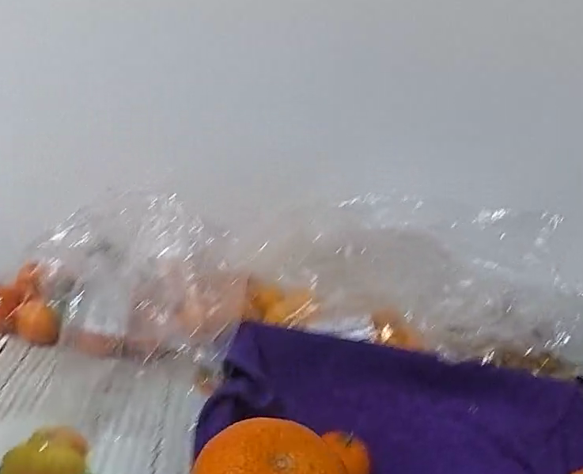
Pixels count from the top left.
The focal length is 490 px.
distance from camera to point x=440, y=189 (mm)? 487 mm.
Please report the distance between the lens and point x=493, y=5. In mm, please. 431 mm.
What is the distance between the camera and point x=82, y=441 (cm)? 26.6 cm.
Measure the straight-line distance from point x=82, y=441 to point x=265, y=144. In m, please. 0.312 m.
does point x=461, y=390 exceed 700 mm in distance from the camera No.
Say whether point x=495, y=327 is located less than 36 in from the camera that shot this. Yes.
